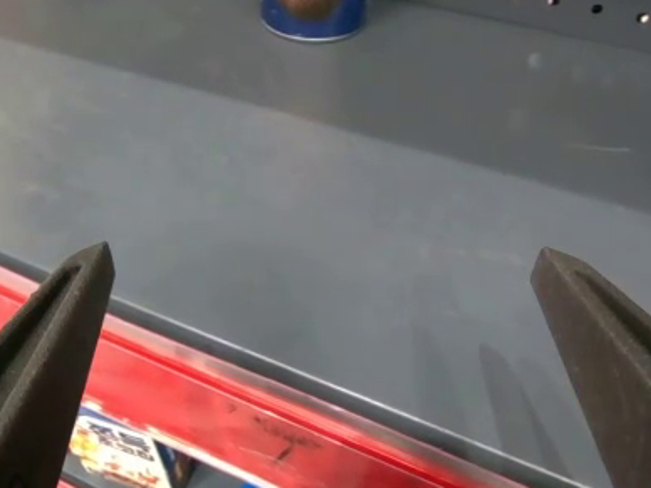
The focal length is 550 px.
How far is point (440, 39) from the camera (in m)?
0.328
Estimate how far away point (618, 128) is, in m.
0.284
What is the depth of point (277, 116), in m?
0.278
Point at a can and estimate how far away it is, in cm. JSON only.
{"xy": [311, 5], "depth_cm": 30.9}
